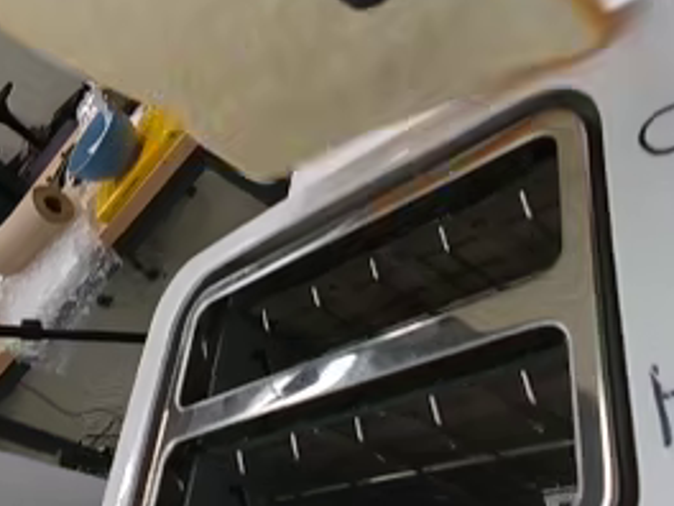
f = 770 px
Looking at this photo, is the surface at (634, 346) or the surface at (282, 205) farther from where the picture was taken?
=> The surface at (282, 205)
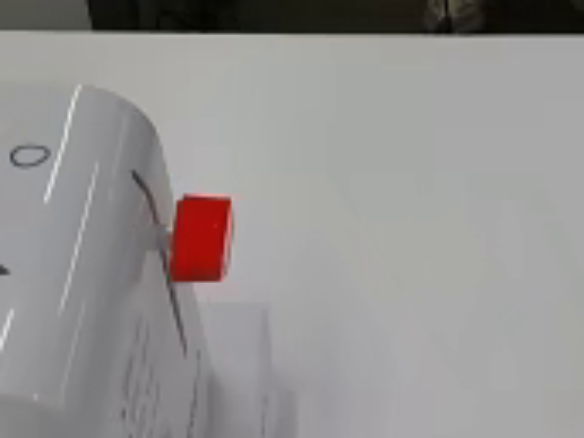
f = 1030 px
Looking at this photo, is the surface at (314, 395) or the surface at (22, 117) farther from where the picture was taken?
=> The surface at (314, 395)
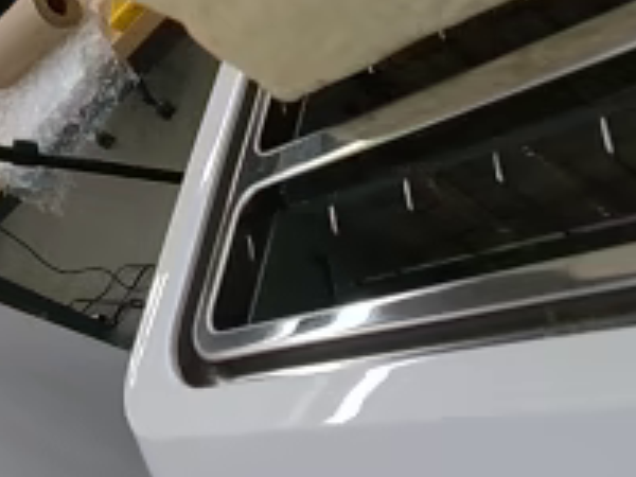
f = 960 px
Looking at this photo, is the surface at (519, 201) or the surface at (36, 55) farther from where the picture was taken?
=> The surface at (36, 55)
